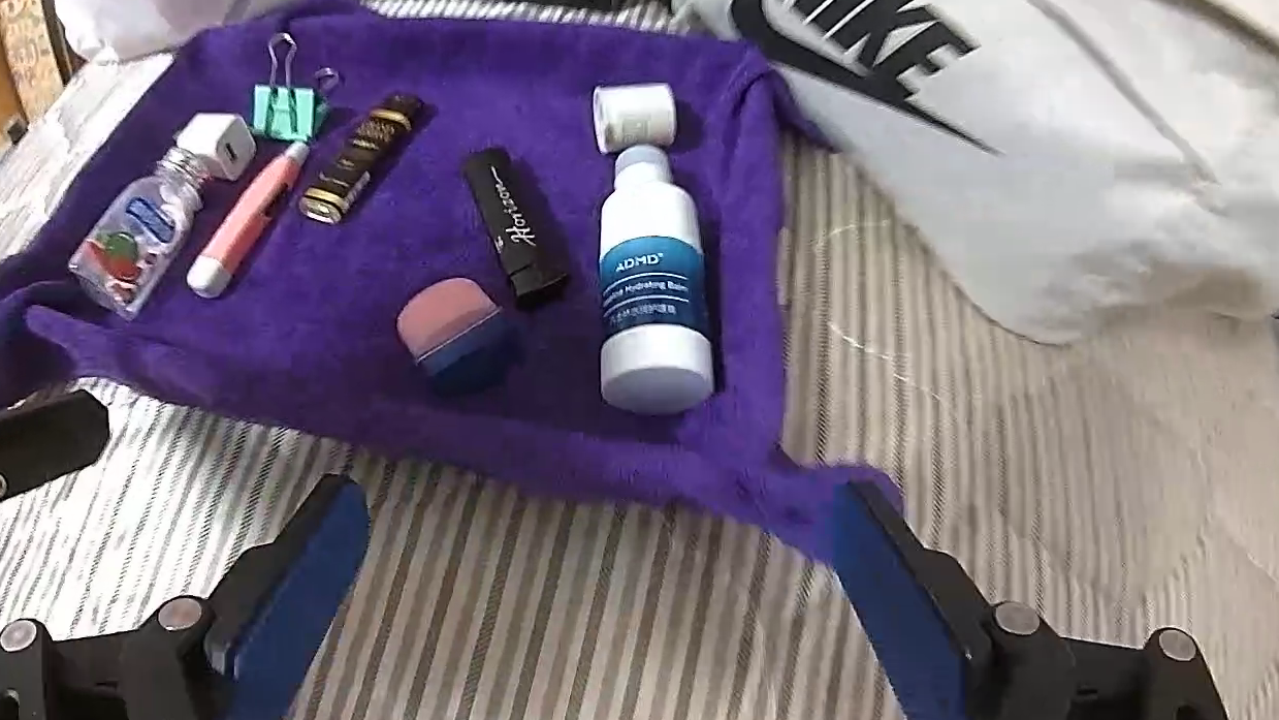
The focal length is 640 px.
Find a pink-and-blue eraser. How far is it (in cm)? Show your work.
Position in the image: (456, 332)
Opposite edges: (417, 295), (497, 381)
Span in the image = √((497 − 417)² + (381 − 295)²) = 117 px
Physical span ≈ 4.2 cm
Depth = focal length × physical span / span in the image = 640 × 4.2 / 117 = 23.0 cm
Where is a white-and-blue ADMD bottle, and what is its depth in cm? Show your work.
Position in the image: (651, 281)
Opposite edges: (601, 280), (705, 279)
Span in the image = √((705 − 601)² + (280 − 279)²) = 104 px
Physical span ≈ 3.4 cm
Depth = focal length × physical span / span in the image = 640 × 3.4 / 104 = 20.9 cm
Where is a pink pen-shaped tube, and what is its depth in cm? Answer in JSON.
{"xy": [244, 219], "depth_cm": 25.0}
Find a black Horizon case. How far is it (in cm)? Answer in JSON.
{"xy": [515, 227], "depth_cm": 24.3}
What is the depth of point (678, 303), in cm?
19.8
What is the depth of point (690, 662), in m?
0.174
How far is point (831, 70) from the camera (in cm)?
24.5
